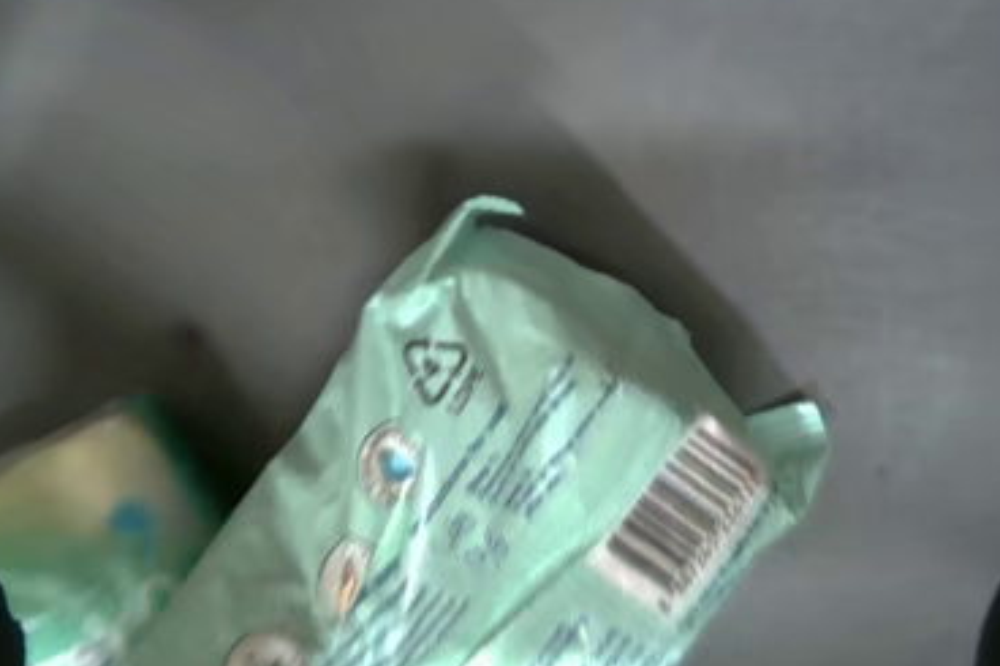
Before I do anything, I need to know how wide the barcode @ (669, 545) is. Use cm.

1.5 cm

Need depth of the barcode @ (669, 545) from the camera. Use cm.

12.8 cm

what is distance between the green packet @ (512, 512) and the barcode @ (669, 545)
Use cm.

2.4 cm

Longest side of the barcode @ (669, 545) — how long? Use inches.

1.1 in

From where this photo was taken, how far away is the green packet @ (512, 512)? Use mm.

127 mm

